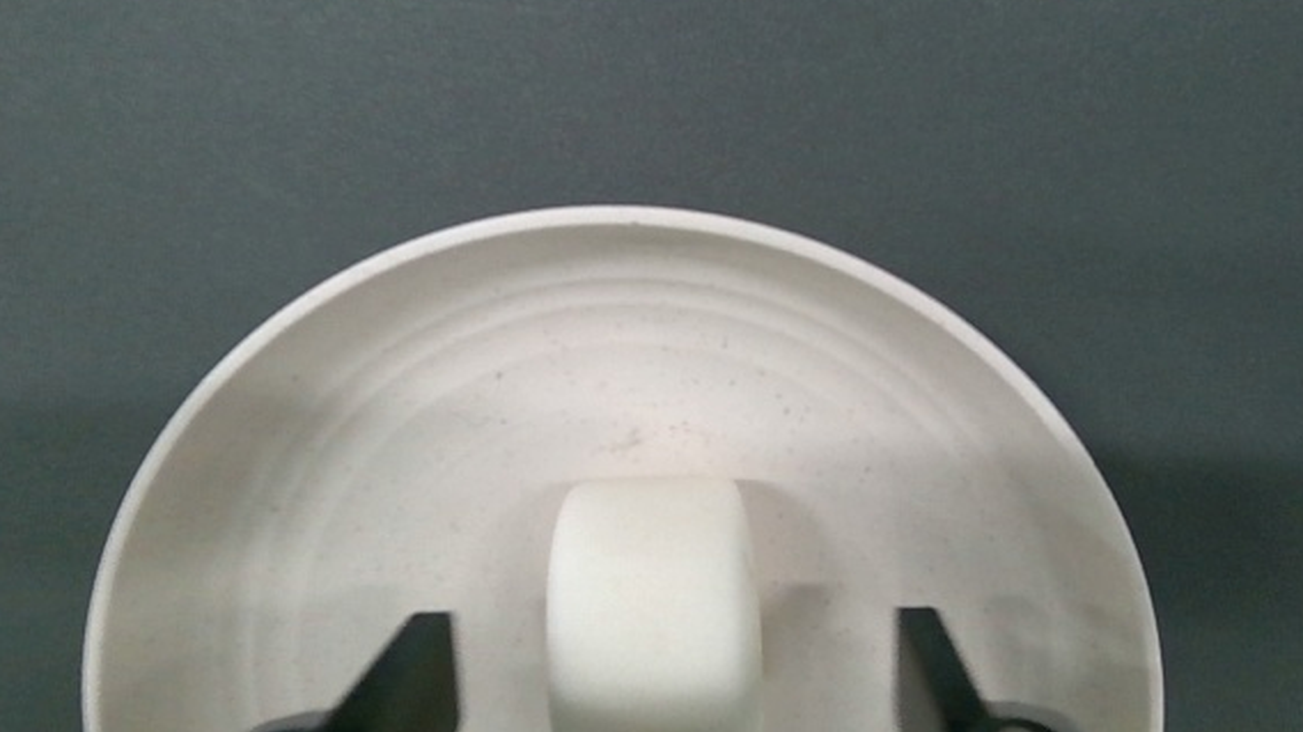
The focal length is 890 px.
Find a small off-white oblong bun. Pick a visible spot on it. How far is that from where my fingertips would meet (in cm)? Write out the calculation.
Where the fingertips would meet: pixel (678, 678), depth ≈ 16.4 cm
Small off-white oblong bun: pixel (654, 643), depth ≈ 14.5 cm
Forward = object depth − fingertip depth = 14.5 − 16.4 = -1.9 cm
Right of the fingertips ≈ -0.3 cm
Down from the fingertips ≈ -1.3 cm
Total distance = √(forward² + right² + down²) = √((-1.9)² + (-0.3)² + (-1.3)²) = 2.3 cm
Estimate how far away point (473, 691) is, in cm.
19.4
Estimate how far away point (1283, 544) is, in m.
0.188
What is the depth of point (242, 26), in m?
0.173
